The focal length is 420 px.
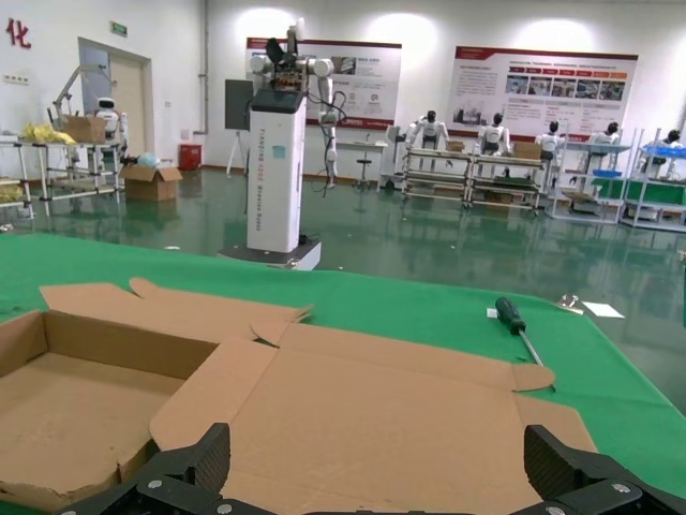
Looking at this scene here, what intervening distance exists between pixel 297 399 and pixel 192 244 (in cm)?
345.5

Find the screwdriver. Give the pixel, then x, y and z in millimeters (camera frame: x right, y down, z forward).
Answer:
[517, 325], at (255, 97, 623)

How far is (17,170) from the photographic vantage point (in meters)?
4.180

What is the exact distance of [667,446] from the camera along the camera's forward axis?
16.34 inches

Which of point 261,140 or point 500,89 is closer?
point 261,140

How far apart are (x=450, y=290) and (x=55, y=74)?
6245 millimetres

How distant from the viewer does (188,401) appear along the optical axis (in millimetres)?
321

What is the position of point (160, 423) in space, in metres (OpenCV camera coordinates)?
(-0.131, 0.115, 0.295)

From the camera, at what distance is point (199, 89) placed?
285.49 inches

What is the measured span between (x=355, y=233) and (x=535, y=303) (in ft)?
11.845

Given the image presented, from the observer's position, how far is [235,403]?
340mm

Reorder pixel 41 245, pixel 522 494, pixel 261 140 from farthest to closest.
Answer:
pixel 261 140 > pixel 41 245 > pixel 522 494

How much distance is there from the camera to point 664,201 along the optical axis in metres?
5.298

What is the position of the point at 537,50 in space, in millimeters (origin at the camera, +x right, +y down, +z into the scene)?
(2826, -3073, 6115)

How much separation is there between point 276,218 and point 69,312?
2.116 m

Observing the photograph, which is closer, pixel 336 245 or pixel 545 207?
pixel 336 245

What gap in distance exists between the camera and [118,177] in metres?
5.070

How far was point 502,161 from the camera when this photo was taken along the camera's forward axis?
615.8 centimetres
